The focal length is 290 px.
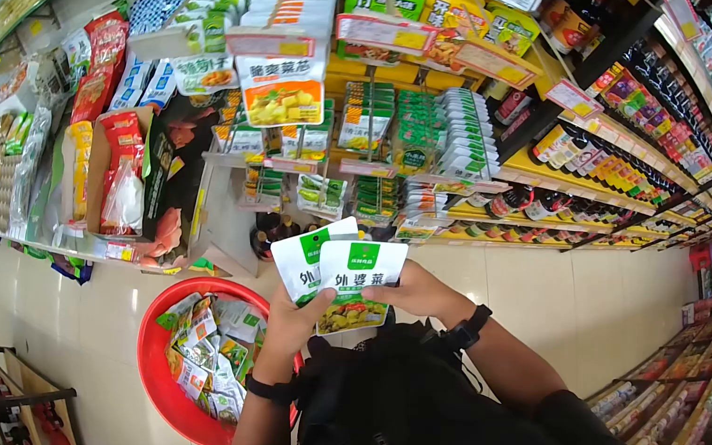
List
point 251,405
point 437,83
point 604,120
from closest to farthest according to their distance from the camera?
point 251,405 < point 604,120 < point 437,83

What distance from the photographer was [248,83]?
332mm

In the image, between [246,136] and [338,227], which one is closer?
[338,227]

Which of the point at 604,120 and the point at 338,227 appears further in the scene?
the point at 604,120

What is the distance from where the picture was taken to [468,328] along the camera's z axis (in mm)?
351

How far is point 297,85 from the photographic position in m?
0.36

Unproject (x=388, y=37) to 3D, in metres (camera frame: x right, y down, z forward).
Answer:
(0.029, -0.183, 0.243)

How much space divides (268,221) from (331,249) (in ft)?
3.22

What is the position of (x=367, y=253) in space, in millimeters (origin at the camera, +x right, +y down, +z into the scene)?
(14, 40, 369)

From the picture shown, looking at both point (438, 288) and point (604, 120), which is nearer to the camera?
point (438, 288)

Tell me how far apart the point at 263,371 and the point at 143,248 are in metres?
0.39

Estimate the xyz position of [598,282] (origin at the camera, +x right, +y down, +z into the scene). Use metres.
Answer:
(1.947, 0.496, 1.681)

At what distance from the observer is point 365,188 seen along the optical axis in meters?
0.81

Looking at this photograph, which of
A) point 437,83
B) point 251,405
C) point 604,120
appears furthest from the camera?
point 437,83

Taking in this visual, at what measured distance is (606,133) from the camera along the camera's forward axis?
0.46 meters

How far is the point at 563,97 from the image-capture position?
0.900ft

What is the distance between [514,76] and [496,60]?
35mm

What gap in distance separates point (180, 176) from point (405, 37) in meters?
0.56

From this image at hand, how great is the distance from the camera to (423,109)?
0.61 metres

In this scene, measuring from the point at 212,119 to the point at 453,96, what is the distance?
0.61m

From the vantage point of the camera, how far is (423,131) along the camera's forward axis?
588 millimetres

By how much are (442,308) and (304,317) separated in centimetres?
18.5

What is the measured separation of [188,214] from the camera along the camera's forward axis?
537 mm
